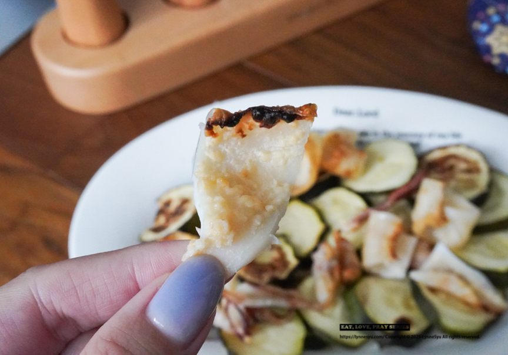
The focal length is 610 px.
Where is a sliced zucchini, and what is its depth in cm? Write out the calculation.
Pixel: (456, 313)
Opposite edges: (418, 285), (483, 328)
Size in the image = √((483 - 418)² + (328 - 285)²) = 78 px
Physical size ≈ 3.2 cm
Distance from the camera = focal length × physical size / size in the image = 610 × 3.2 / 78 = 25.0 cm
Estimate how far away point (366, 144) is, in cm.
30.0
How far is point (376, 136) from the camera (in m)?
0.300
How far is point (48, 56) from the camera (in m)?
0.315
